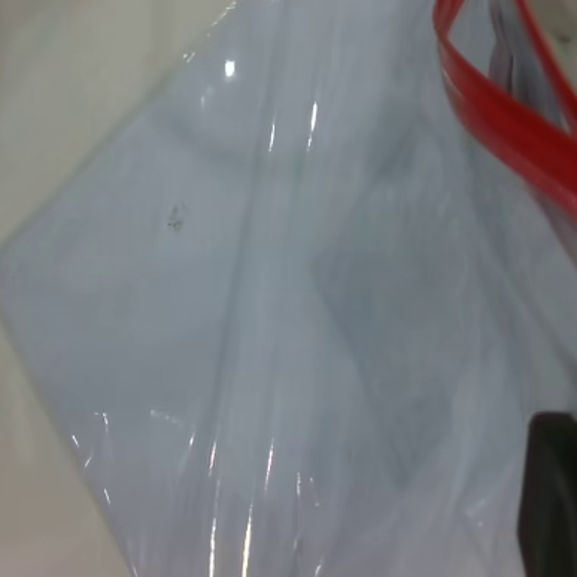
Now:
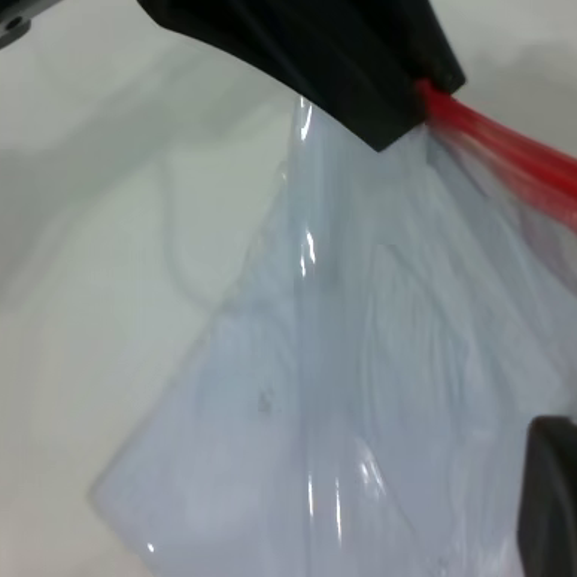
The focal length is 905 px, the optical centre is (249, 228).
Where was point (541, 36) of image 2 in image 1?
out of view
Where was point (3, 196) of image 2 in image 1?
out of view
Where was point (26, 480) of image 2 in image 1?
[45, 326]
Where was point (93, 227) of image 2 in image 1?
[117, 24]
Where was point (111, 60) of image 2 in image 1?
out of view
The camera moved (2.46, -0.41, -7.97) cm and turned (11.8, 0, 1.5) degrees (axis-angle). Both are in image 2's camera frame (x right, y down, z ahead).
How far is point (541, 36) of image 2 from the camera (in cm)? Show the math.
Match in image 1: out of view, so can't triangulate
Estimated depth ≈ 38.4 cm
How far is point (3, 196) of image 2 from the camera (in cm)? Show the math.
Match in image 1: out of view, so can't triangulate
Estimated depth ≈ 52.4 cm
